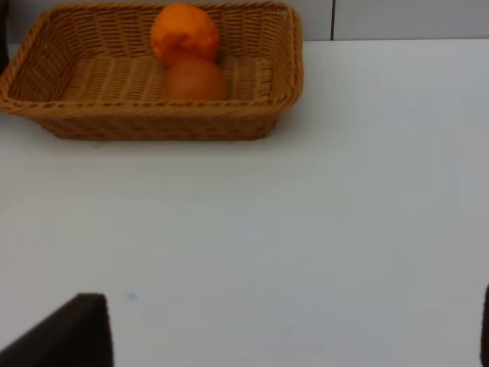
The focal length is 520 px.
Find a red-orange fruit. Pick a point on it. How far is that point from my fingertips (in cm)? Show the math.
Where the fingertips would meet: pixel (298, 316), depth ≈ 12.0 cm
Red-orange fruit: pixel (195, 79), depth ≈ 53.2 cm
Ahead = object depth - fingertip depth = 53.2 - 12.0 = 41.2 cm
Right of the fingertips ≈ -8.8 cm
Down from the fingertips ≈ -13.3 cm
Total distance = √(ahead² + right² + down²) = √(41.2² + (-8.8)² + (-13.3)²) = 44.2 cm
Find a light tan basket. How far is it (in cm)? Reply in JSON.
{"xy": [105, 78], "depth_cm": 62.1}
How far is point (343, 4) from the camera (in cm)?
64.6
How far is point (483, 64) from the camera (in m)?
0.637
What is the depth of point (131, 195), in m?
0.504
